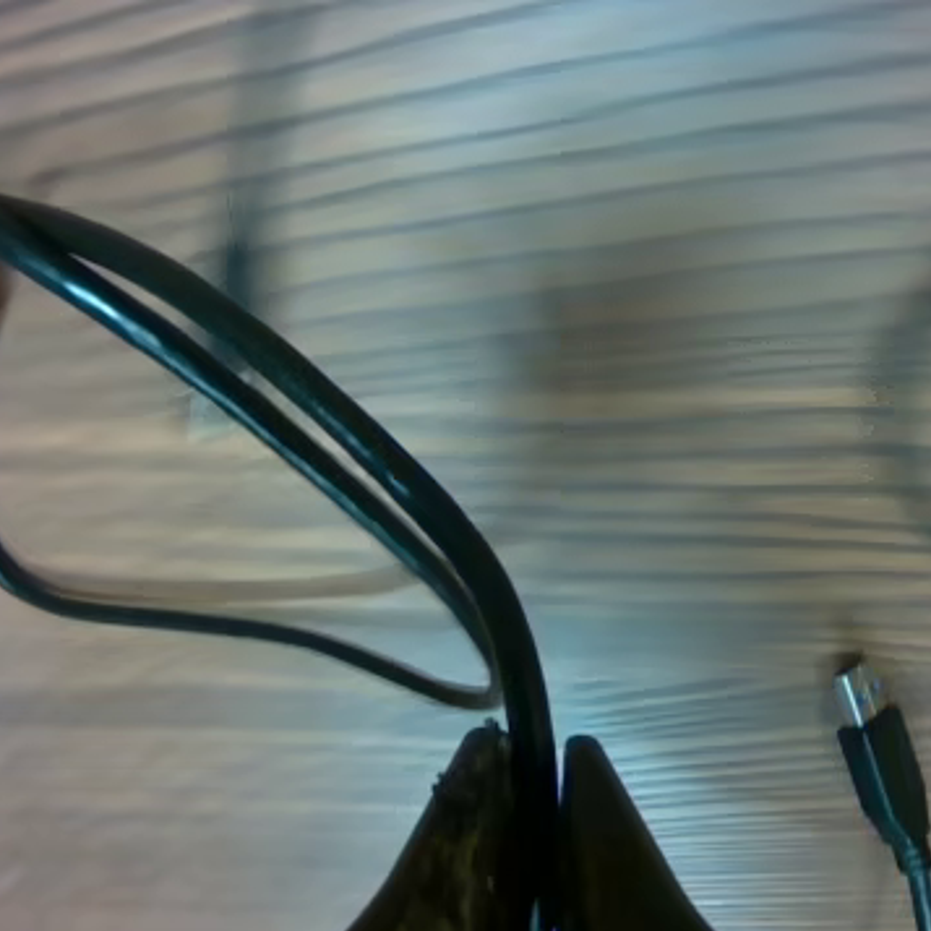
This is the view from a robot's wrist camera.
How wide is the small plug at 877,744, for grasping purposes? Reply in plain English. The physical width of the small plug at 877,744 comes out to 0.016m.
